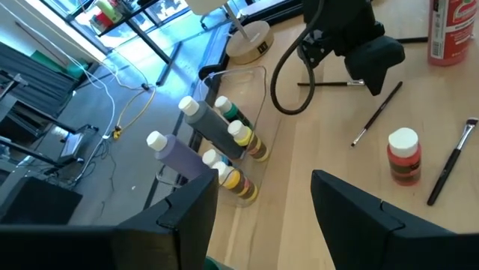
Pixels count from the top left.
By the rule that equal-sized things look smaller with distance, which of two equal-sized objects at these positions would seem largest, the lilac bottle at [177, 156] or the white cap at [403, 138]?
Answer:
the white cap
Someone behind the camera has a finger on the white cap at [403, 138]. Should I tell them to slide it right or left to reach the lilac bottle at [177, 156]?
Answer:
left
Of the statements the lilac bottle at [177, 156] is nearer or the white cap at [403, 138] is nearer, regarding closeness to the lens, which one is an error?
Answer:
the lilac bottle is nearer
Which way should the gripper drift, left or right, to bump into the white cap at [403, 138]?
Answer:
right
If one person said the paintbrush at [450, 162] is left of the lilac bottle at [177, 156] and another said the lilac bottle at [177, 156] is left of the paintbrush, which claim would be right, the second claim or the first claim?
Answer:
the second claim
